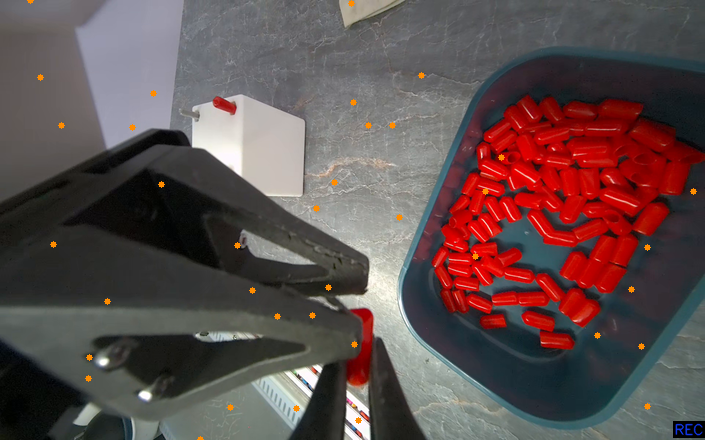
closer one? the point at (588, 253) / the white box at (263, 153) The point at (588, 253)
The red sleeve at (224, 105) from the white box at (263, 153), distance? 0.063 m
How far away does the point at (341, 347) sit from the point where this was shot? 0.083 m
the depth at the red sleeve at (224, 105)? 0.277 m
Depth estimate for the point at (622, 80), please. 0.172 m
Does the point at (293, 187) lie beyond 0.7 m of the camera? No
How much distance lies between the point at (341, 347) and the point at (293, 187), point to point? 0.303 m
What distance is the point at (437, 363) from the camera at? 0.286 m
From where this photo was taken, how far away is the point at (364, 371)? 0.087 m
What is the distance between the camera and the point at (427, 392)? 0.294 m
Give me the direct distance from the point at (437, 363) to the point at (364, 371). 0.245 m
